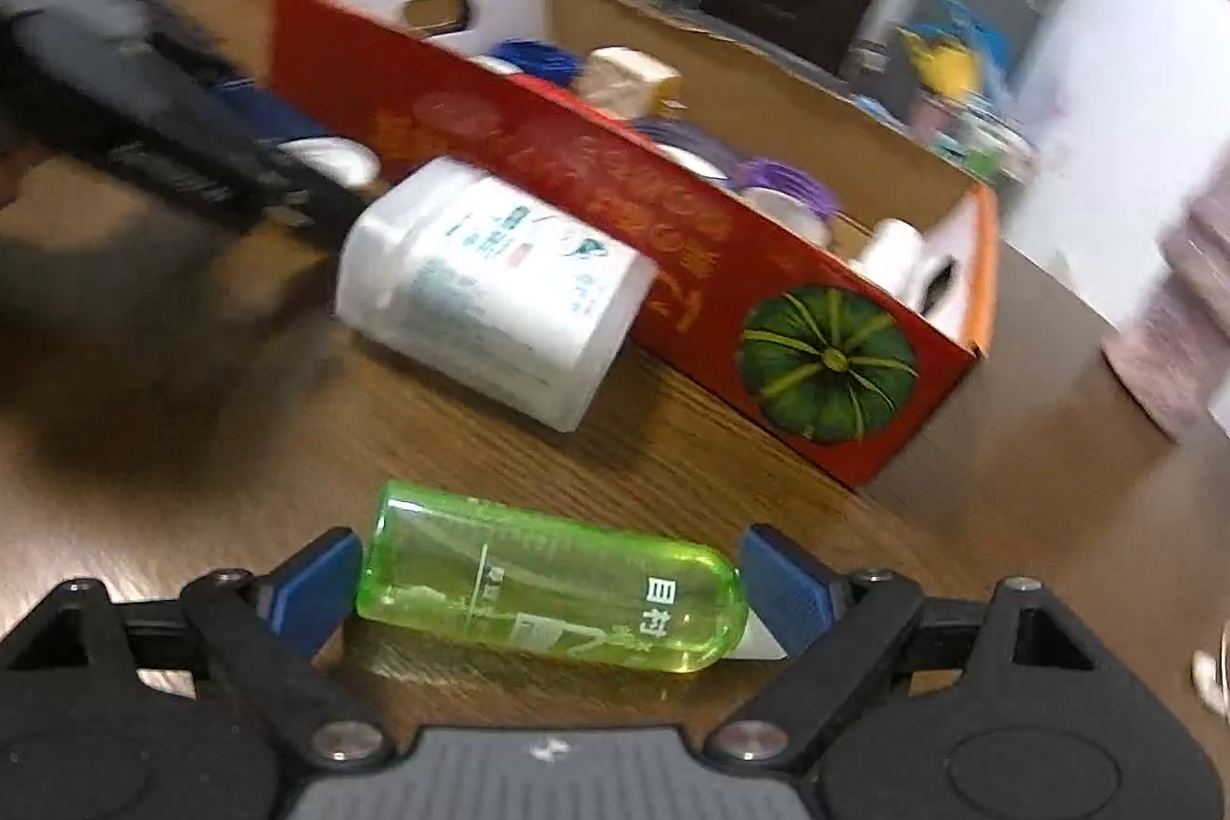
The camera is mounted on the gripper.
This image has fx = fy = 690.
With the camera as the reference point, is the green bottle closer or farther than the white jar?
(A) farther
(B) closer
(B) closer
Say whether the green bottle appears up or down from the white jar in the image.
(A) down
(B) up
(A) down
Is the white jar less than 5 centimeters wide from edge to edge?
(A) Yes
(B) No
(B) No
